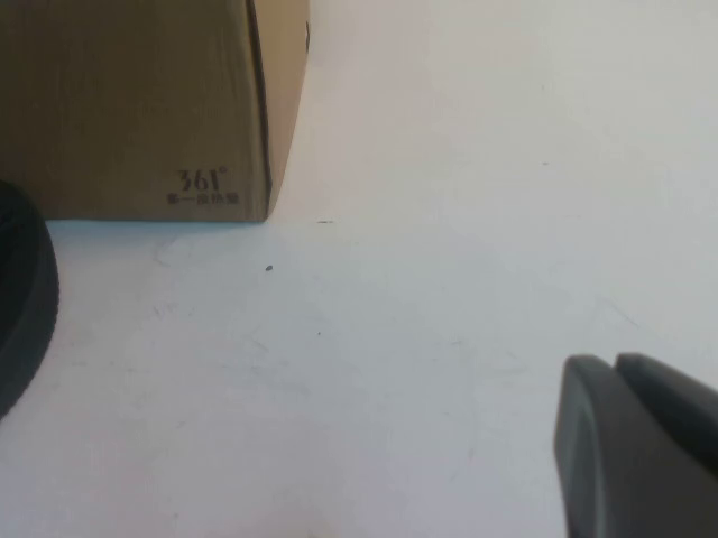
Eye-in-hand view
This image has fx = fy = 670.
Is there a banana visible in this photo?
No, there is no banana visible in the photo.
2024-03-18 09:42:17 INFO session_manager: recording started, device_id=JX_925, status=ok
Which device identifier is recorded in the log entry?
The device identifier recorded in the log entry is JX_925.
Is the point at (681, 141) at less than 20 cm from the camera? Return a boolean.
False
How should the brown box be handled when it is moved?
The box should be held securely by its sides with moderate pressure so that its walls are not crushed.
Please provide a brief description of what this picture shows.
The picture shows a pale, mostly bare surface with part of a brown box bearing printed text at the upper left, and dark, curved shapes at the left edge and lower right corner.
